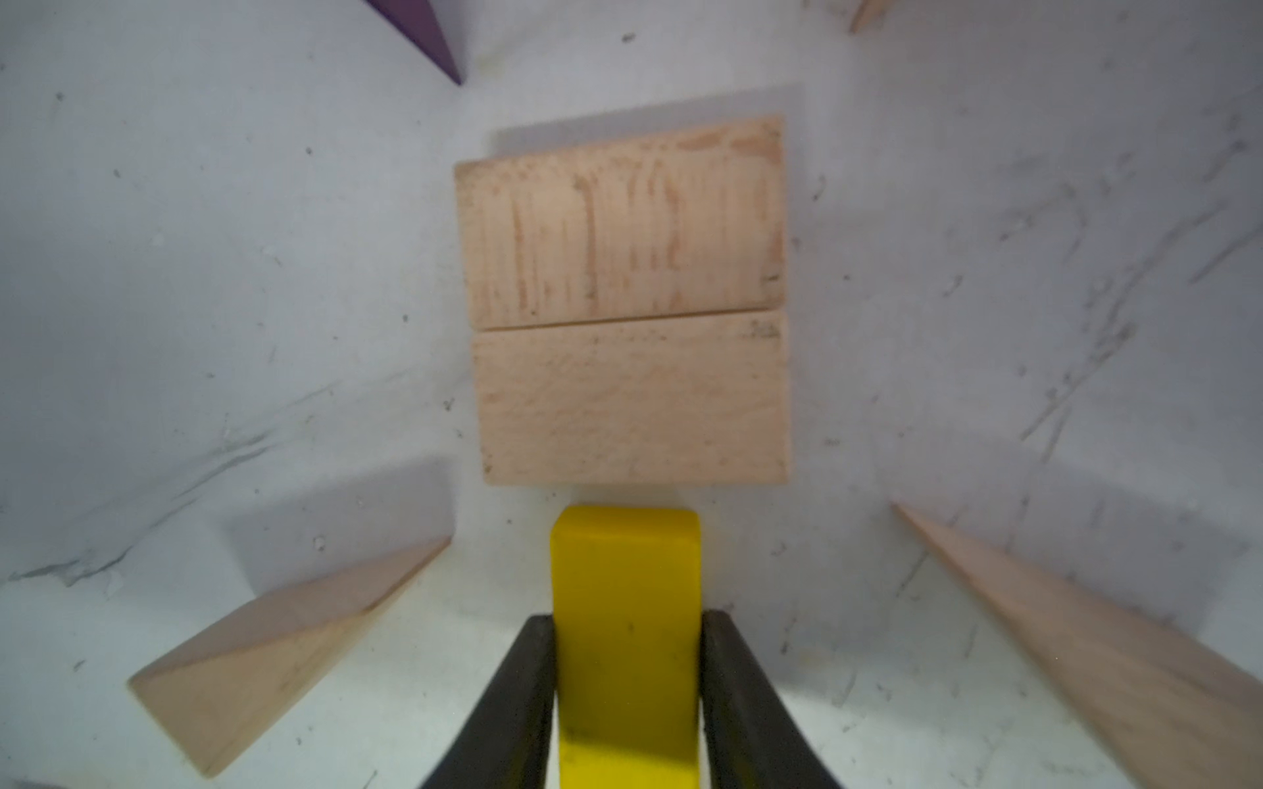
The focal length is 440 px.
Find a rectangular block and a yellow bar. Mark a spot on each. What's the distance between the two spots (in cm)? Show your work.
Rectangular block: at (633, 228), depth ≈ 8.0 cm
Yellow bar: at (625, 554), depth ≈ 8.6 cm
Gap in the image plane ≈ 5.7 cm
Depth gap = 8.6 − 8.0 = 0.6 cm
Distance = √(gap in the image plane² + depth gap²) = √(5.7² + 0.6²) = 5.7 cm
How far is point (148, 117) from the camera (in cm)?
11.2
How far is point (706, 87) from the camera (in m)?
0.088
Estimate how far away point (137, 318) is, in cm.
12.0
